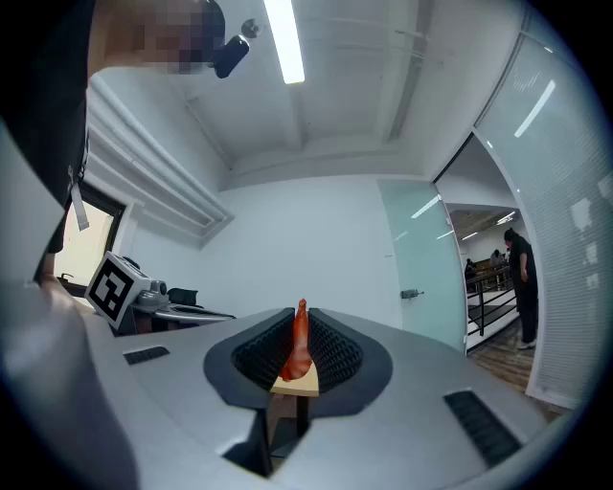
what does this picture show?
a fisheye shot from a gripper with a reddish-orange object between its jaws, inside a bright room with white walls and a glass door.

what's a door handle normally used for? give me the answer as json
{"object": "door handle", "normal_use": "opening and closing a door"}

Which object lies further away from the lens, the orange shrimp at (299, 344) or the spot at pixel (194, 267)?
the spot at pixel (194, 267)

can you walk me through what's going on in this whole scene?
it's a wide fisheye view of a white-walled indoor space, with a grey gripper up close holding something reddish-orange between its dark textured pads. there's a glass door on the right, and a person in dark clothes is standing beyond the opening. someone's partly visible at the upper left, near a black and white patterned marker.

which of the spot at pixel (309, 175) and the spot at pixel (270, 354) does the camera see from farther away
the spot at pixel (309, 175)

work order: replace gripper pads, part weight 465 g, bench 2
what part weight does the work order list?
465 g

